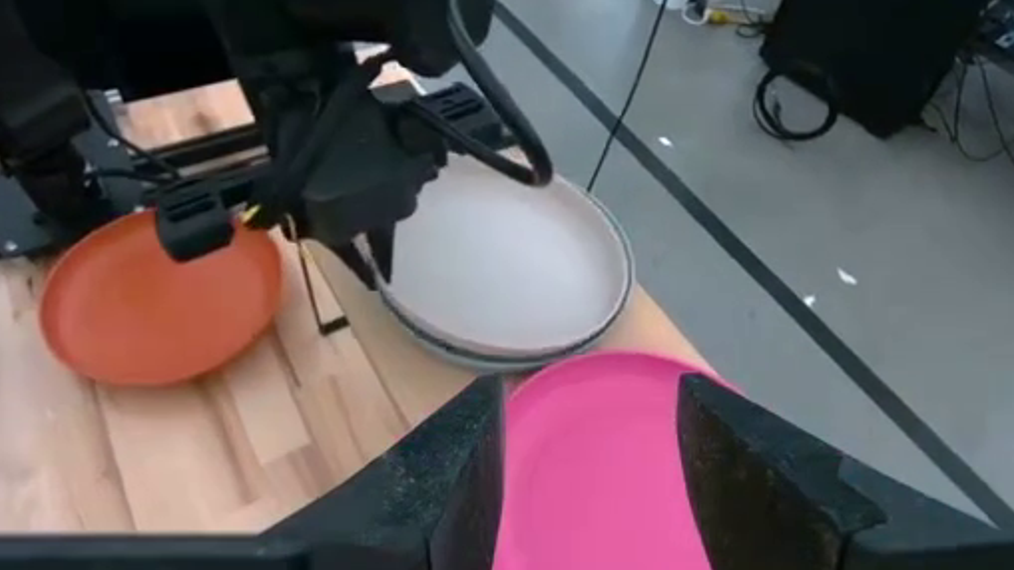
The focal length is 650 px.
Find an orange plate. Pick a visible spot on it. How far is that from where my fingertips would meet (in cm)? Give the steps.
Where the fingertips would meet: pixel (599, 397), depth ≈ 10.9 cm
Orange plate: pixel (150, 319), depth ≈ 57.2 cm
Ahead = object depth - fingertip depth = 57.2 - 10.9 = 46.3 cm
Right of the fingertips ≈ -35.5 cm
Down from the fingertips ≈ 1.0 cm
Total distance = √(ahead² + right² + down²) = √(46.3² + (-35.5)² + 1.0²) = 58.4 cm
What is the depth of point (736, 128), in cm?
233.4
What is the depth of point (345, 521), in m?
0.060
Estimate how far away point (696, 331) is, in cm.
172.9
